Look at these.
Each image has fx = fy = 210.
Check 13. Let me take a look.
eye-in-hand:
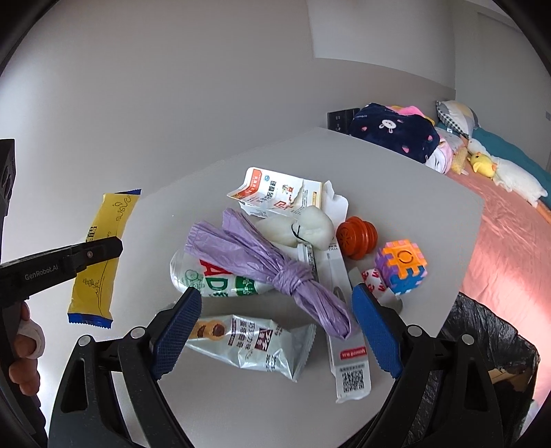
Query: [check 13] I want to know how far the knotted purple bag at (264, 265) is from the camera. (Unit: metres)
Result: 0.165
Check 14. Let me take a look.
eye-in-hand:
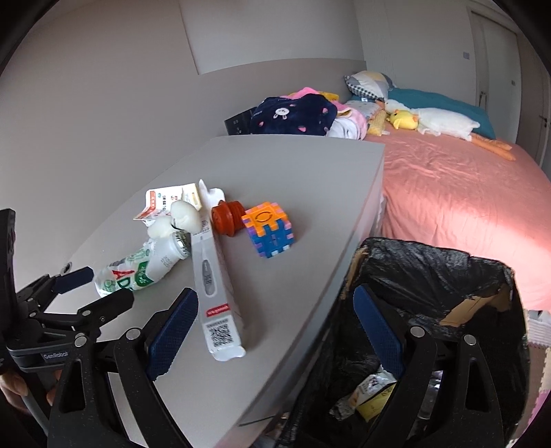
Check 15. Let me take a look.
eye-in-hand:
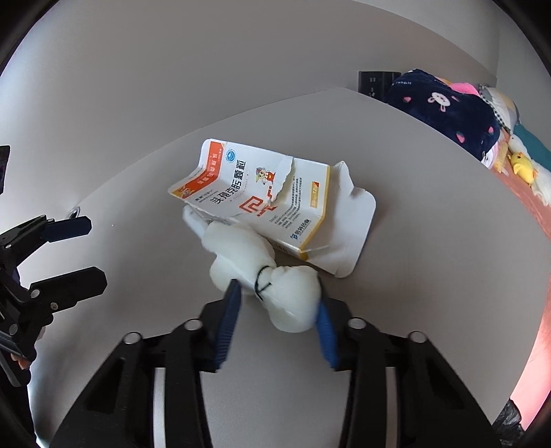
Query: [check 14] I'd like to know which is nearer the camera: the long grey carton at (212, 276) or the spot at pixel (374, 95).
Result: long grey carton at (212, 276)
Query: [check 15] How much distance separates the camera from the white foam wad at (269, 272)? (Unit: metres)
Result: 0.103
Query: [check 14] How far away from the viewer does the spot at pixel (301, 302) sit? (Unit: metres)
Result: 0.177
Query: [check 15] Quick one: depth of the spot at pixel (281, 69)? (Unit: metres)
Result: 0.284
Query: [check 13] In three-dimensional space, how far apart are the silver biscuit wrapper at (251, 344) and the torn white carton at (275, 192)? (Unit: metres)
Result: 0.190
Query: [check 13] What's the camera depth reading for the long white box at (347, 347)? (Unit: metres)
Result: 0.130
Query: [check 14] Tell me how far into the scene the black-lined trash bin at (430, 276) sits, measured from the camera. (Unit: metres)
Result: 0.279
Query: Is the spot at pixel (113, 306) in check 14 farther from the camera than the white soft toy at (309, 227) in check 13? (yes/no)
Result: no
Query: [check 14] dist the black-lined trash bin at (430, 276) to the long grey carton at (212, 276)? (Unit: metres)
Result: 0.334
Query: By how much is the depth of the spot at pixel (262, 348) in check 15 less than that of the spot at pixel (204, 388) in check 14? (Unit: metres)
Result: 0.020
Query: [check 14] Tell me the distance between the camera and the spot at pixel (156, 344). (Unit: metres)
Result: 0.064
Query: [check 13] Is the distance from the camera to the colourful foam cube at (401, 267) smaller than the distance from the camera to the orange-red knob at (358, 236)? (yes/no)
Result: yes
